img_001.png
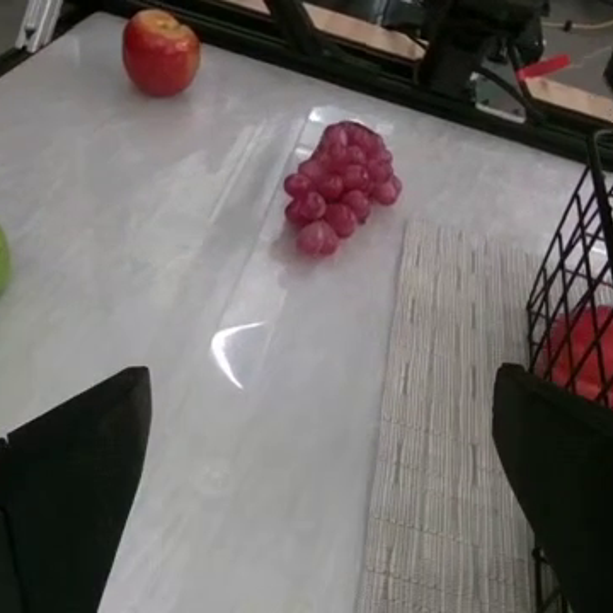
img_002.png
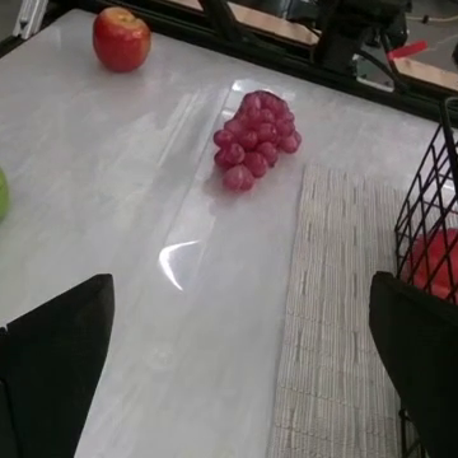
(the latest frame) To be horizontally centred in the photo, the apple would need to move right.
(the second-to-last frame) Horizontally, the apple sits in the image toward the left.
